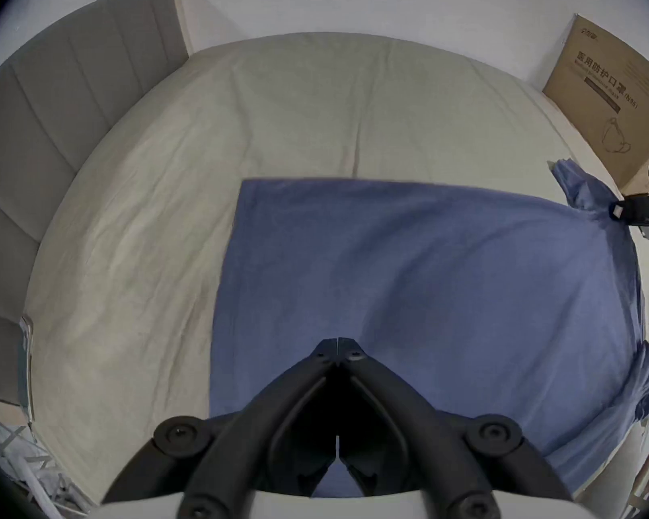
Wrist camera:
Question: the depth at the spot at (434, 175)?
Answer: Approximately 21.5 centimeters.

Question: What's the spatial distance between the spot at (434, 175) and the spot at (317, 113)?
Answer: Approximately 17.0 centimeters.

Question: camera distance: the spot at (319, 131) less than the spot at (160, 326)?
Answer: No.

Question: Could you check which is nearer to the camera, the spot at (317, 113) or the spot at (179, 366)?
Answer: The spot at (179, 366).

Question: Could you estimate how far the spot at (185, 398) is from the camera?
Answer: Approximately 13.2 centimeters.

